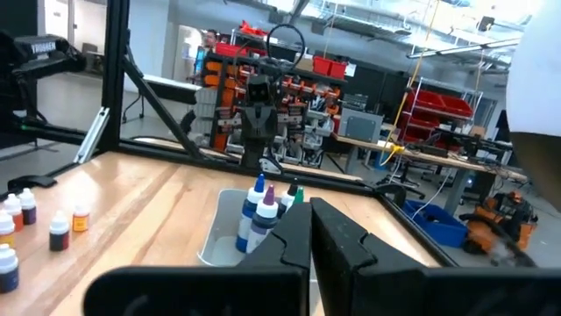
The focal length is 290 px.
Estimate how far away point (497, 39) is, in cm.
429.7
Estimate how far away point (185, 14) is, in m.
4.384
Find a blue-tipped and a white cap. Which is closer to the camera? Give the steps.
Blue-tipped: at (259, 183), depth: about 40.2 cm
White cap: at (59, 223), depth: about 34.1 cm
Compare the depths: 34.1 < 40.2
Closer: white cap
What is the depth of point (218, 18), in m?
4.452
